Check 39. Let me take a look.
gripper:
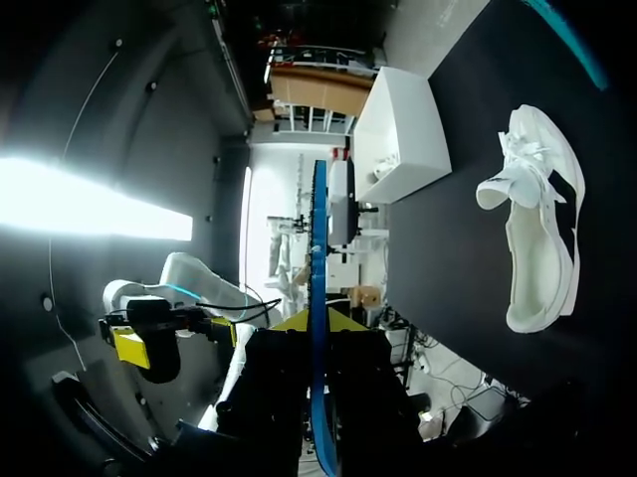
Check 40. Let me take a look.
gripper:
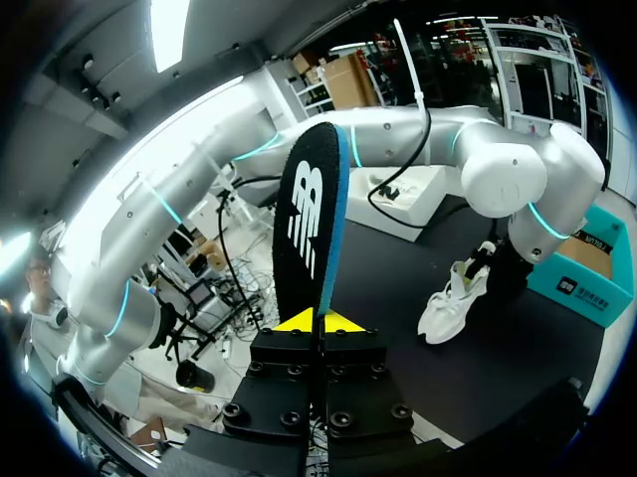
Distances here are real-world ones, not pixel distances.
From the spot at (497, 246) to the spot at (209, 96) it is 523 centimeters.
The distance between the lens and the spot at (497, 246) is 28 centimeters.
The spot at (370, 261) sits 69 centimeters from the camera.
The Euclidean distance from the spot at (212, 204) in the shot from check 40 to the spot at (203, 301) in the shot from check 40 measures 222 centimeters.
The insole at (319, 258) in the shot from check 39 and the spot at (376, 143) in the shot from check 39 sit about 77 centimeters from each other.
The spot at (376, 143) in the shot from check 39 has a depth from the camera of 74 centimeters.
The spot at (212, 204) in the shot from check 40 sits 338 centimeters from the camera.
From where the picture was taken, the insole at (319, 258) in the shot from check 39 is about 10 centimeters away.
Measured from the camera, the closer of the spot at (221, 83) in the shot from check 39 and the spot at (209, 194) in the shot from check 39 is the spot at (221, 83) in the shot from check 39.
